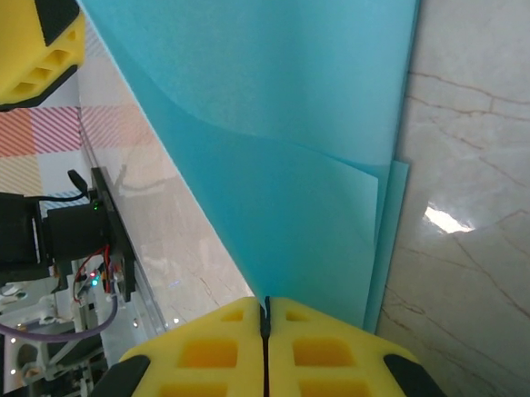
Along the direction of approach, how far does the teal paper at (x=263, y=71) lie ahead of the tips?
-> 1.2 cm
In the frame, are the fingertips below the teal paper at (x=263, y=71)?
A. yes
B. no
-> A
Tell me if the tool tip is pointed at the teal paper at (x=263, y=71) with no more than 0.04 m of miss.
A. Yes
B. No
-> B
